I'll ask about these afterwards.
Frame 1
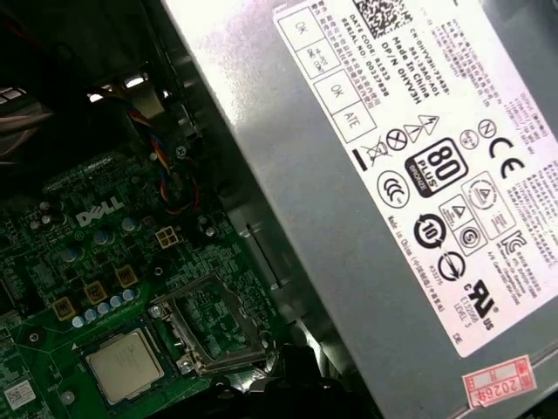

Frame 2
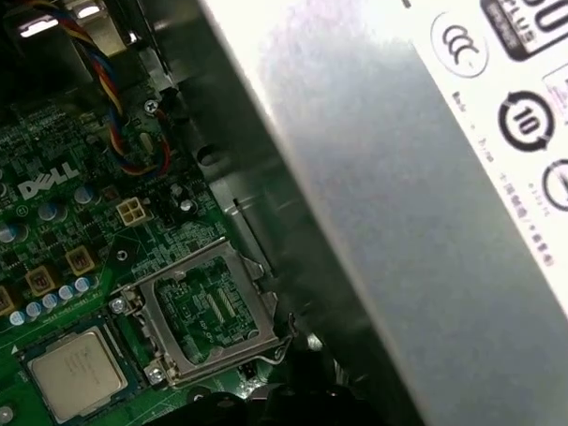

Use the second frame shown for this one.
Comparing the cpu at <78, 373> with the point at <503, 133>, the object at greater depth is the cpu at <78, 373>.
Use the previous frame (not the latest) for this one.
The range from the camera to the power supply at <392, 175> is 6.8 cm.
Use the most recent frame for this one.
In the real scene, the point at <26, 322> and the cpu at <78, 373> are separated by 3.3 cm, point to point.
